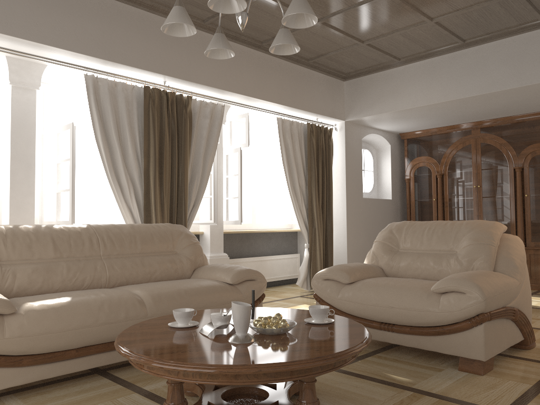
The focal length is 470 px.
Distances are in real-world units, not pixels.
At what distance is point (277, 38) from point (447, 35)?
336cm

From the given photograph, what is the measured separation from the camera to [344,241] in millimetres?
6440

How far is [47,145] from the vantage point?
4.57m

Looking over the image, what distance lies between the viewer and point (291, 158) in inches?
233

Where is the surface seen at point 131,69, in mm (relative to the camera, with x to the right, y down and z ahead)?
(-1262, -1209, 4265)

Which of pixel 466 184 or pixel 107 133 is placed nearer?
pixel 107 133

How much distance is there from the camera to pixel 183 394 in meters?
1.92

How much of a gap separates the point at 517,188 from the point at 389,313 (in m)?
4.12

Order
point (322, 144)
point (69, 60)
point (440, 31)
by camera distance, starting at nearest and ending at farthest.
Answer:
1. point (69, 60)
2. point (440, 31)
3. point (322, 144)

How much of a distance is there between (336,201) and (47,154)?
3.71 meters

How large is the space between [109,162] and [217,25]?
1.78 meters

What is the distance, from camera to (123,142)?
433 cm

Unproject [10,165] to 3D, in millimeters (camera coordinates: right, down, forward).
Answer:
(-2185, -313, 3935)

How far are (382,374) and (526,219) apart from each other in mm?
4435

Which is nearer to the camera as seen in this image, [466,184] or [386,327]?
[386,327]

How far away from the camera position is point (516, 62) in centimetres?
495

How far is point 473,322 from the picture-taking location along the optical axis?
8.92 feet

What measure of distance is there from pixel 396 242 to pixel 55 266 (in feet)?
8.26

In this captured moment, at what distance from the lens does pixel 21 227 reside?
10.1 ft

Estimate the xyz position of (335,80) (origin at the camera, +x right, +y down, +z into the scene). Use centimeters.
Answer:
(89, -166, 636)

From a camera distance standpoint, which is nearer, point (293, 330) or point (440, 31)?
point (293, 330)

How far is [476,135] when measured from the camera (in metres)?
6.63

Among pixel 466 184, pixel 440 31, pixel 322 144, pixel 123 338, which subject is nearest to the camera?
pixel 123 338
